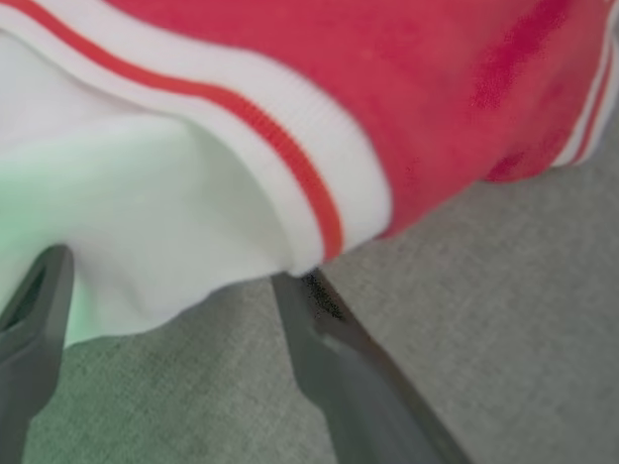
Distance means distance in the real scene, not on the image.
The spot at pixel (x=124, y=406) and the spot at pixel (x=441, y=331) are 9.1 centimeters apart.
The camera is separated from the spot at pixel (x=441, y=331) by 15.9 centimeters.
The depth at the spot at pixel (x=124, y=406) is 13.0 centimeters.
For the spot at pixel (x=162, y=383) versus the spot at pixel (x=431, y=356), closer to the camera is the spot at pixel (x=162, y=383).
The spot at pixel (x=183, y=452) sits 13.3 centimeters from the camera.
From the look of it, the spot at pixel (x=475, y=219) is 16.5 centimeters from the camera.
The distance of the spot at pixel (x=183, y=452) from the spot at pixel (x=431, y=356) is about 7.4 centimeters.
